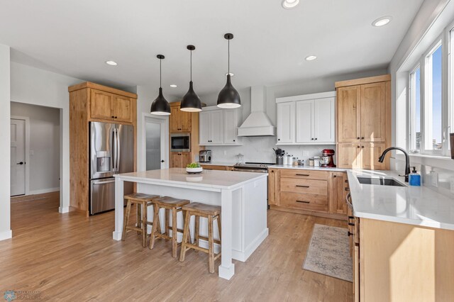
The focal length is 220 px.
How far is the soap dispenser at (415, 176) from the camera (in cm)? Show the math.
Edge pixels: (414, 166), (414, 186)
Real span: about 18.6 cm
Apparent span = 186 - 166 = 20 px
Depth = focal length * real span / apparent span = 220 * 18.6 / 20 = 204.6 cm
